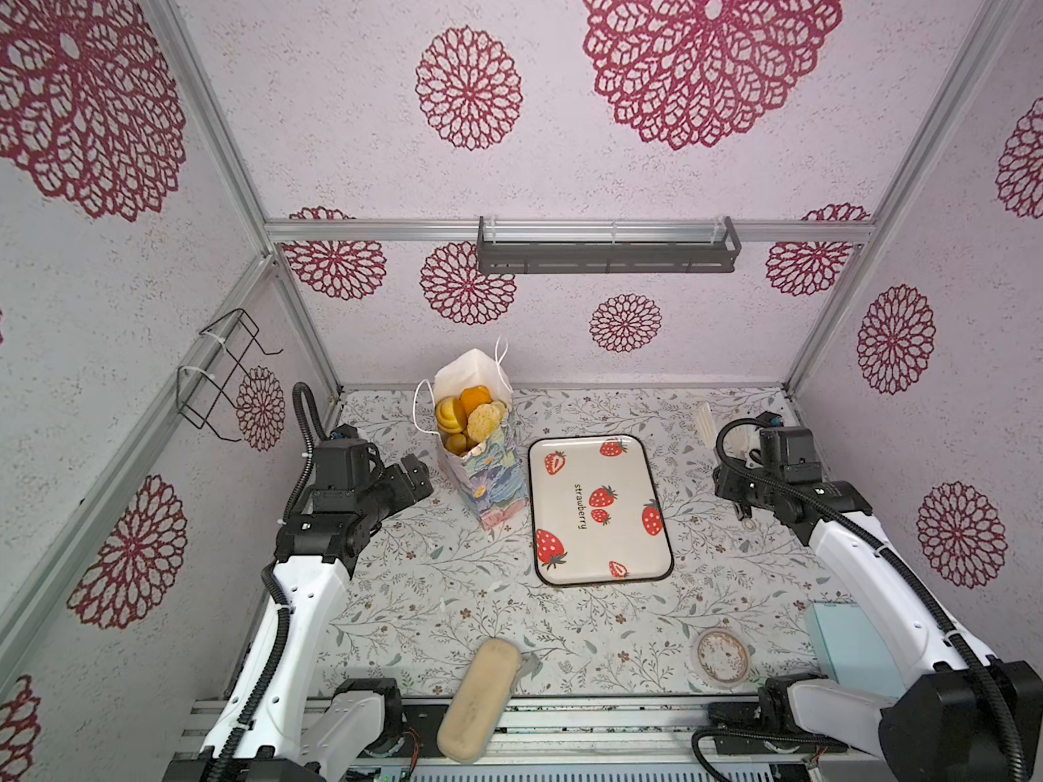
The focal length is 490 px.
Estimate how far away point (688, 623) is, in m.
0.87
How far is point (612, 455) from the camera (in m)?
1.11
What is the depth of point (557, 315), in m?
1.13
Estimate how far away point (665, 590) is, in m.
0.91
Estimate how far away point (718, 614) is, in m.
0.88
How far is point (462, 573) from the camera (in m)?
0.93
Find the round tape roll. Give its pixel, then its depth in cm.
(721, 658), 83.2 cm
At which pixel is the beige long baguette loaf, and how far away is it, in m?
(491, 670), 0.792 m
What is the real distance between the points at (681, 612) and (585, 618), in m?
0.18
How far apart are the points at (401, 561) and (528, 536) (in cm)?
25.1
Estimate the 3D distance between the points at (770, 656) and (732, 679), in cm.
8.5
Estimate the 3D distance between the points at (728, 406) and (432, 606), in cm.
83.3
